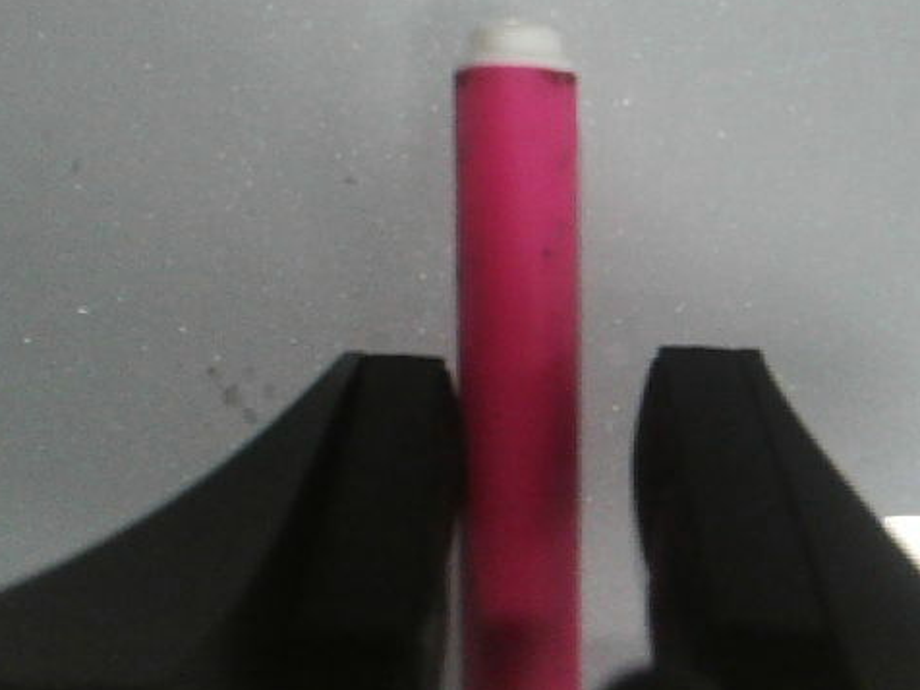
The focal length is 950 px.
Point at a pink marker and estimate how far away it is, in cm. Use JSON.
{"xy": [518, 232], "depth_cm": 11.0}
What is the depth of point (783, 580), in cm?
7.7
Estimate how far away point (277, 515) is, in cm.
8.0
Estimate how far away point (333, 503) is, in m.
0.088
